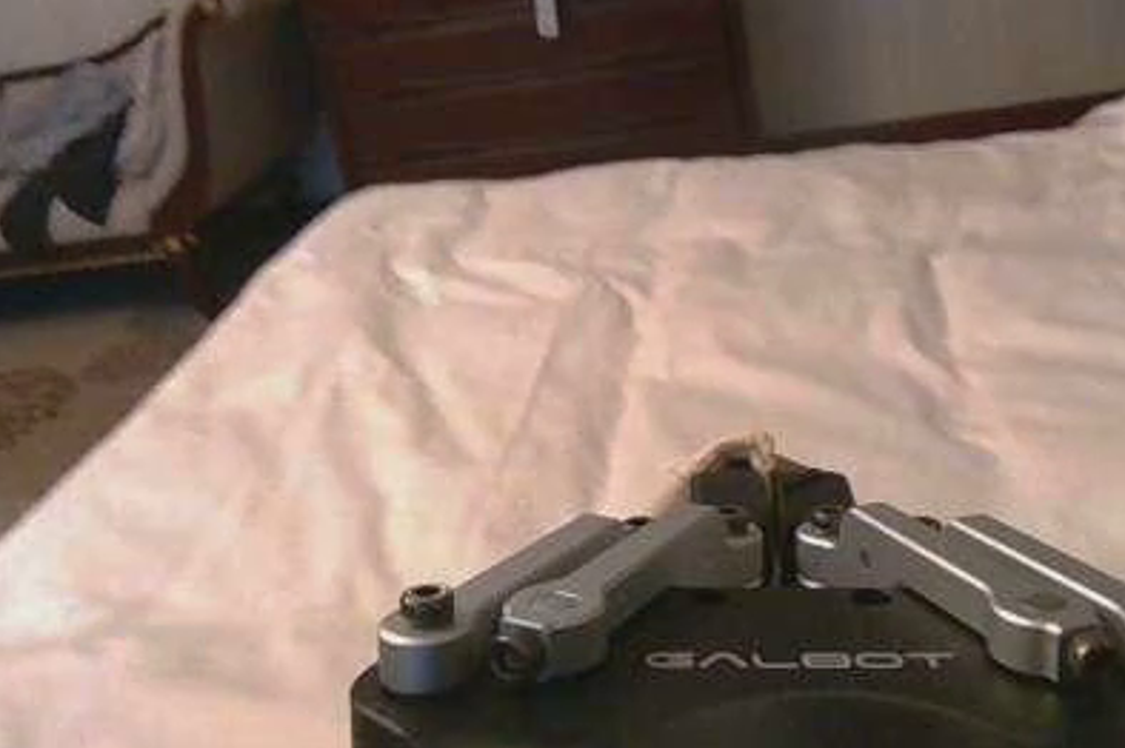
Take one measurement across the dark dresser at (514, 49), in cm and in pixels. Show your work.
Actual size ≈ 114.2 cm
Edge pixels: (318, 77), (736, 19)
Apparent size = √((736 - 318)² + (77 - 19)²) = 422 px
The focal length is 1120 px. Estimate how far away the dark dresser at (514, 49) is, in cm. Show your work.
Distance from the camera = focal length · actual size / apparent size = 1120 · 114.2 / 422 = 303.1 cm
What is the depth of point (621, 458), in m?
0.860
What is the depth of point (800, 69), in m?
3.480
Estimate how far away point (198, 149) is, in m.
2.854
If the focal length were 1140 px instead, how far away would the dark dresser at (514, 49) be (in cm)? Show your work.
Distance from the camera = focal length · actual size / apparent size = 1140 · 114.2 / 422 = 308.5 cm
